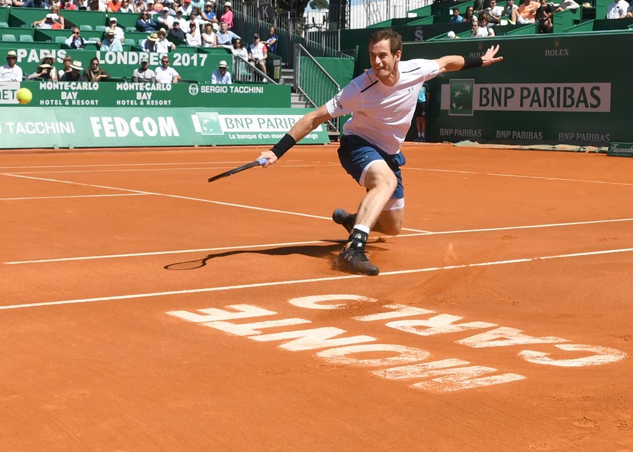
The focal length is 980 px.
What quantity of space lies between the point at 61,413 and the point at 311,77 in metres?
29.8

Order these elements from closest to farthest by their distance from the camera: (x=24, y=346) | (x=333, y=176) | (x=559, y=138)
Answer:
(x=24, y=346) → (x=333, y=176) → (x=559, y=138)

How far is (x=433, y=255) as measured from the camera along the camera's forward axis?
358 inches

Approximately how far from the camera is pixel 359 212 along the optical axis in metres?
8.37

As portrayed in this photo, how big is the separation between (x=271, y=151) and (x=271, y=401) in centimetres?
377

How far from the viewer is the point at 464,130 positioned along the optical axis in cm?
3118

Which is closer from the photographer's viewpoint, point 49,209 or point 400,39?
point 400,39

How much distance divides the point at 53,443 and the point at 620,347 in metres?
3.25

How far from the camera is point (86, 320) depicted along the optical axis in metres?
6.31

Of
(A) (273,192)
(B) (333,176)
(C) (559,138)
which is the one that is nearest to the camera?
(A) (273,192)

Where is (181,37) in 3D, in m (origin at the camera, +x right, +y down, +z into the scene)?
(-4.46, -6.22, 32.42)

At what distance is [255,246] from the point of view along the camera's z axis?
9569mm

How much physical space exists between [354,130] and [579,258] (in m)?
2.36

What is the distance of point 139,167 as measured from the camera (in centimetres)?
2088

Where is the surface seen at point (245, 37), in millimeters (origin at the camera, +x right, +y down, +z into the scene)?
(-2745, -7316, 38266)

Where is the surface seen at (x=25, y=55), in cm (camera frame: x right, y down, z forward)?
(-825, -483, 2785)

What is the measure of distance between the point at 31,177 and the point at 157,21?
1658 cm

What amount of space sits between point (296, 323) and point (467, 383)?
1.65m

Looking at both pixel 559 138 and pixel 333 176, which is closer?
pixel 333 176

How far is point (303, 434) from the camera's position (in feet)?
13.4

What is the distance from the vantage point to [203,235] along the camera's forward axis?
10.4 m

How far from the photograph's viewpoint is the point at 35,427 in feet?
13.6

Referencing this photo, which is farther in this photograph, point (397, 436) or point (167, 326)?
point (167, 326)
